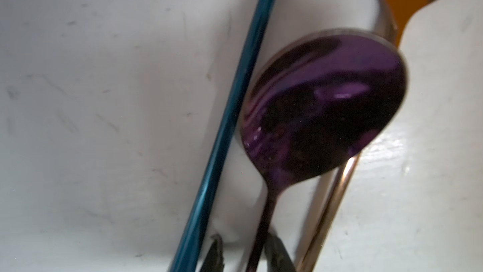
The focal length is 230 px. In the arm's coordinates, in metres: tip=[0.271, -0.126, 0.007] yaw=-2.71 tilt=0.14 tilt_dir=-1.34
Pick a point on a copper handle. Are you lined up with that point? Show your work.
Copper handle: pixel (327, 213)
Going straight down, the gripper lands at: (244, 248)
Offset right in the picture ≈ 0.033 m
Offset up in the picture ≈ 0.019 m
Picture right, in the arm's axes = (cos(yaw), sin(yaw)) = (cos(-2.71), sin(-2.71)) = (-0.908, -0.418)
Picture up, in the arm's axes = (-sin(yaw), cos(yaw)) = (0.418, -0.908)
Move = offset right × picture right + offset up × picture up = 0.033 × (-0.908, -0.418) + 0.019 × (0.418, -0.908) = (-0.022, -0.031) m
New position = tip + move = (0.271, -0.126) + (-0.022, -0.031) = (0.249, -0.157) m
Distance to move = √((-0.022)² + (-0.031)²) = 0.038 m
Lined up (within 0.02 m)? 0.038 ≥ 0.02, so no
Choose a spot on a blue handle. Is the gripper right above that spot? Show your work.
Blue handle: pixel (230, 119)
Going straight down, the gripper lands at: (244, 248)
Offset right in the picture ≈ -0.004 m
Offset up in the picture ≈ 0.055 m
Picture right, in the arm's axes = (cos(yaw), sin(yaw)) = (cos(-2.71), sin(-2.71)) = (-0.908, -0.418)
Picture up, in the arm's axes = (-sin(yaw), cos(yaw)) = (0.418, -0.908)
Move = offset right × picture right + offset up × picture up = -0.004 × (-0.908, -0.418) + 0.055 × (0.418, -0.908) = (0.027, -0.048) m
New position = tip + move = (0.271, -0.126) + (0.027, -0.048) = (0.298, -0.174) m
Distance to move = √(0.027² + (-0.048)²) = 0.055 m
Lined up (within 0.02 m)? 0.055 ≥ 0.02, so no
